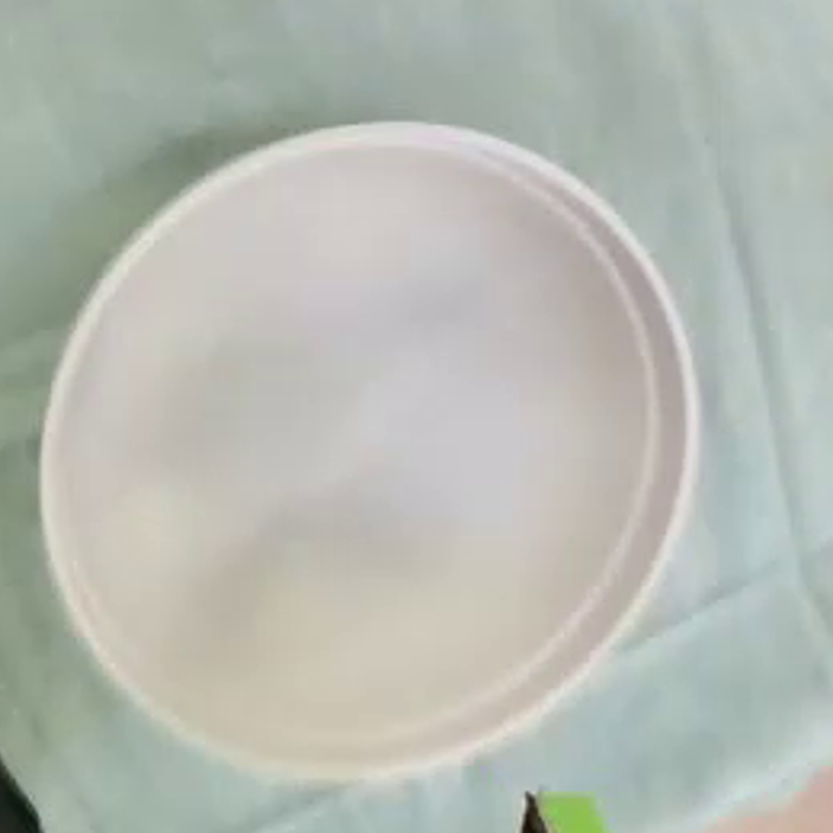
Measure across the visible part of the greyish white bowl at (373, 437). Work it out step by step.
Actual span ≈ 11.2 cm
Edge pixels: (143, 228), (587, 672)
Span in the image = √((587 - 143)² + (672 - 228)²) = 628 px
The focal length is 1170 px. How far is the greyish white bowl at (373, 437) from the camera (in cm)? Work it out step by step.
Depth = focal length × actual span / span in the image = 1170 × 11.2 / 628 = 20.9 cm
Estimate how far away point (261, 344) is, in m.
0.212
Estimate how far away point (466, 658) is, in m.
0.214
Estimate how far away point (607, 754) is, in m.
0.273
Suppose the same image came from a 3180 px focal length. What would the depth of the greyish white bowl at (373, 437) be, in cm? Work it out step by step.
Depth = focal length × actual span / span in the image = 3180 × 11.2 / 628 = 56.7 cm
